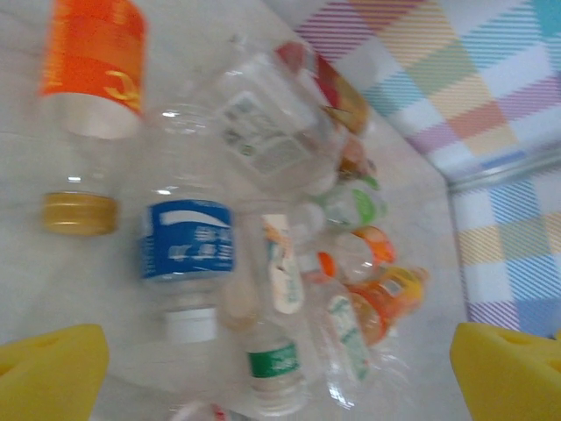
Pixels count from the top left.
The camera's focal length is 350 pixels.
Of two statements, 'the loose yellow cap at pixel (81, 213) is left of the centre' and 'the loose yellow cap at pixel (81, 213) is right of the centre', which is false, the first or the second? the second
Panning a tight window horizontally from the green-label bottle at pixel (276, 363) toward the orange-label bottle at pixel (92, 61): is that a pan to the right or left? left
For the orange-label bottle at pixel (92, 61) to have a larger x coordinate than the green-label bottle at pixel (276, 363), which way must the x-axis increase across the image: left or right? left
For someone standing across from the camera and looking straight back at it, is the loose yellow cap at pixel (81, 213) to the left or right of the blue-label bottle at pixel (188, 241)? right
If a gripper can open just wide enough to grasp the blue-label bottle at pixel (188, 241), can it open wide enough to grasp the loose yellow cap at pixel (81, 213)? yes
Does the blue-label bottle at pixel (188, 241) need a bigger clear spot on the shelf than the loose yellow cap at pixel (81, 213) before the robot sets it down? yes
